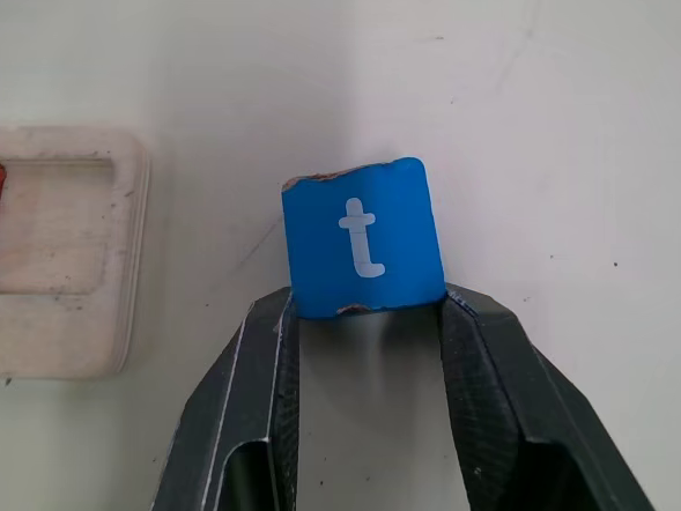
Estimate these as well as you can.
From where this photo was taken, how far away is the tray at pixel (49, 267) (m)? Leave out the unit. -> 0.106
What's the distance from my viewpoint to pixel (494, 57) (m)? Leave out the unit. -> 0.120
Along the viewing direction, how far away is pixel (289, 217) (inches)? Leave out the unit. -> 3.7
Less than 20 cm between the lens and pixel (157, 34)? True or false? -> True.
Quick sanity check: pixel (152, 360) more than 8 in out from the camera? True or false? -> False.
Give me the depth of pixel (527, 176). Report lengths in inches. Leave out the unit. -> 4.4
